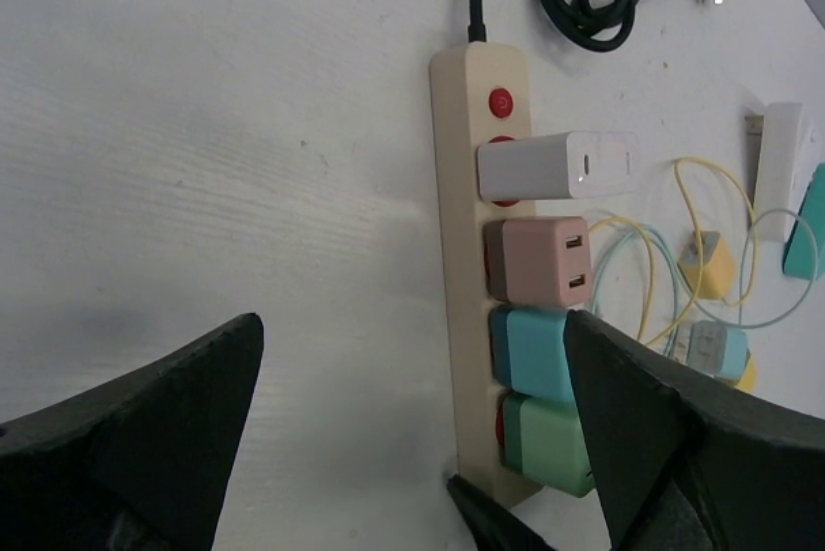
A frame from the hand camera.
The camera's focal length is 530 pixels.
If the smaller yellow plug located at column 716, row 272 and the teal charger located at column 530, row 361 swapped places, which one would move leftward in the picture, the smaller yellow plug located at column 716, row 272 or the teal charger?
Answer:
the smaller yellow plug
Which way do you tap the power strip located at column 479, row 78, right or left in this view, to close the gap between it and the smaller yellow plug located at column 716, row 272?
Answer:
right
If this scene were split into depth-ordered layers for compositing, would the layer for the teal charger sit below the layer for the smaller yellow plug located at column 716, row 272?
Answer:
no
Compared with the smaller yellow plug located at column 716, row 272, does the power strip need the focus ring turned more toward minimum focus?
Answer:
yes
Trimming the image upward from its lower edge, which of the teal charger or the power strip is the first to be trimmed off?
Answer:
the teal charger
